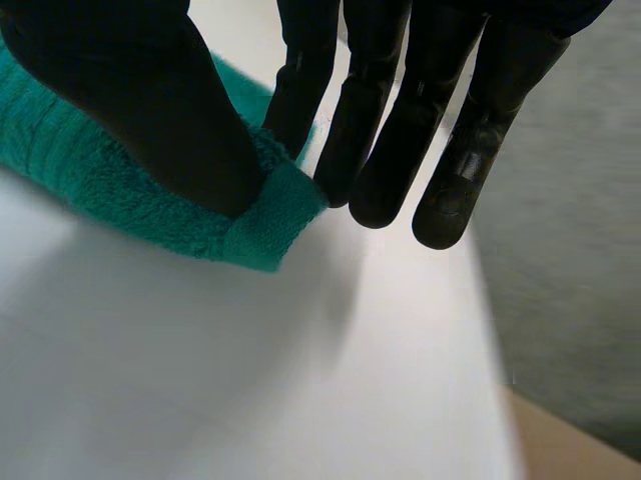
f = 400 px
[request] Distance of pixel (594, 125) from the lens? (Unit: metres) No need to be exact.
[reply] approx. 0.55 metres
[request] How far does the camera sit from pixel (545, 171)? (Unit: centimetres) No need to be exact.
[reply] approx. 61 centimetres
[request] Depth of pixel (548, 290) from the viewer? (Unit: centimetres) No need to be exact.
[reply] approx. 74 centimetres
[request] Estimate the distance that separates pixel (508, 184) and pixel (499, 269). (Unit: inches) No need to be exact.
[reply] approx. 7 inches
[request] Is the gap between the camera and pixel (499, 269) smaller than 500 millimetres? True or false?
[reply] false
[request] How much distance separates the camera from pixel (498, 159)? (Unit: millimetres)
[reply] approx. 607 millimetres
